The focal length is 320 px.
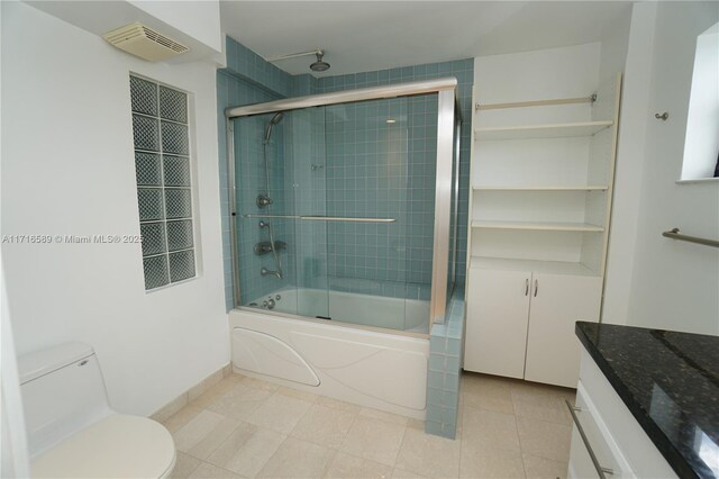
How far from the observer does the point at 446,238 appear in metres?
1.85

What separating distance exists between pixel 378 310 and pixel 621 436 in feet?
5.20

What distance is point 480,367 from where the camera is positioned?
2299 millimetres

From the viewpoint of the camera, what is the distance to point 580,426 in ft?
3.05

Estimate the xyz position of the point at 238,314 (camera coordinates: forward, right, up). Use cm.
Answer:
(234, -88, -55)

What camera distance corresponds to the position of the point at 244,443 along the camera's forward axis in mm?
1746

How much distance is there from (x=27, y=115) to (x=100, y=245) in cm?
60

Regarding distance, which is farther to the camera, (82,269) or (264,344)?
(264,344)

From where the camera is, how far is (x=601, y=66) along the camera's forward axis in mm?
2184

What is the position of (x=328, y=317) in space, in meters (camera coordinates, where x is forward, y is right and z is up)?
(2.22, -0.21, -0.54)

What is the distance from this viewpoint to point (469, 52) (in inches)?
94.6

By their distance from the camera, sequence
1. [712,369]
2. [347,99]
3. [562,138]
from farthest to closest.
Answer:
[562,138] → [347,99] → [712,369]

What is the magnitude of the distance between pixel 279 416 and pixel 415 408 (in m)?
0.83

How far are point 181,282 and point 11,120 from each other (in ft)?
3.57

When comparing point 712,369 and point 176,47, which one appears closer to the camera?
point 712,369

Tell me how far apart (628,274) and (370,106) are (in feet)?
6.20

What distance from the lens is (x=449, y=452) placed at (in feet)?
5.54

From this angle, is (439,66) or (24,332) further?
(439,66)

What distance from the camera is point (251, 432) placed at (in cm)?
183

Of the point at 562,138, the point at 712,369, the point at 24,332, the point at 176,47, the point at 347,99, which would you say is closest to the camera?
the point at 712,369

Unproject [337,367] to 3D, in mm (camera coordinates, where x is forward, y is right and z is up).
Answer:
(2074, -142, -827)

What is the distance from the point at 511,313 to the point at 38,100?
8.97 feet

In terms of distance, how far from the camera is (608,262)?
197 centimetres
